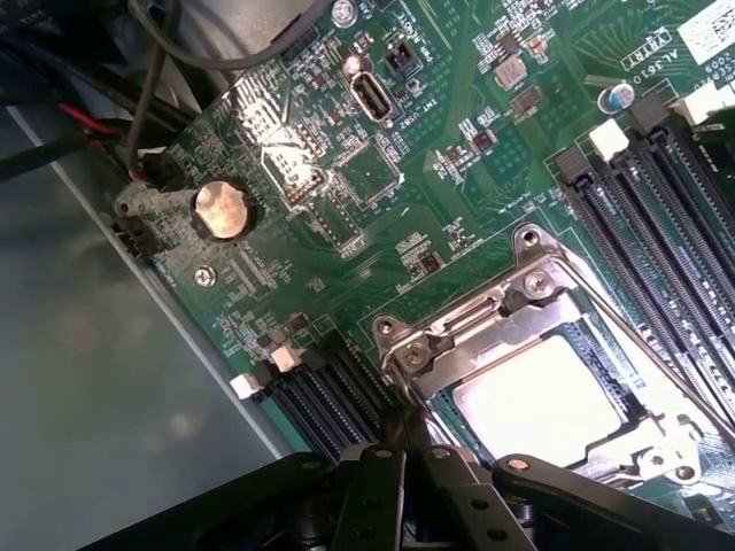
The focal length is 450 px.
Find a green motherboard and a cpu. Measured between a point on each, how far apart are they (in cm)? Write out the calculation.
Green motherboard: at (346, 172), depth: about 14.9 cm
Cpu: at (551, 402), depth: about 14.7 cm
Gap across the image: about 10.1 cm
Depth gap = 14.9 - 14.7 = 0.2 cm
Distance = sqrt(gap across the image^2 + depth gap^2) = sqrt(10.1^2 + 0.2^2) = 10.1 cm
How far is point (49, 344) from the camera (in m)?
0.13
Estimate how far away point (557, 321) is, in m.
0.14
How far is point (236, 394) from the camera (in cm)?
17.6
